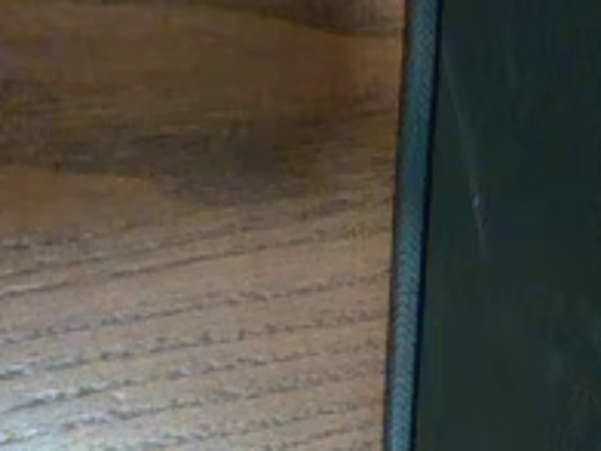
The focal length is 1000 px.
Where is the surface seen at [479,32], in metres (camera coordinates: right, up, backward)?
(0.021, 0.023, -0.118)

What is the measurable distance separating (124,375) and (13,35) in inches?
1.61

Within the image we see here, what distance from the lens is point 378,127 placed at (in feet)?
0.437

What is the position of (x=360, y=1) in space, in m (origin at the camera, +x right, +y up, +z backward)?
(0.008, 0.028, -0.129)

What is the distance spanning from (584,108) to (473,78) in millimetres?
24

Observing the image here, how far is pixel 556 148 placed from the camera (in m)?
0.103

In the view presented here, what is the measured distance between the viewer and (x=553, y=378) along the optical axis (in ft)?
0.342

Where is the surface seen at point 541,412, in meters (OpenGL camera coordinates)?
(0.026, -0.021, -0.107)

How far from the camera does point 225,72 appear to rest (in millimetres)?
126

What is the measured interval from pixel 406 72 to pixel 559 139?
3.4 cm

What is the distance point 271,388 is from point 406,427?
0.020m

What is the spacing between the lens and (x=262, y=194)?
0.130 metres

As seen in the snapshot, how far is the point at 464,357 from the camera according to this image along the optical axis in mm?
123

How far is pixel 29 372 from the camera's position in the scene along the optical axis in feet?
0.412

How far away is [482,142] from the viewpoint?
0.387 ft

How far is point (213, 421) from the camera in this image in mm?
134

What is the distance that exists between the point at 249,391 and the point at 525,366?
4.1 centimetres

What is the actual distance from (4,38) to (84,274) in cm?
2.7
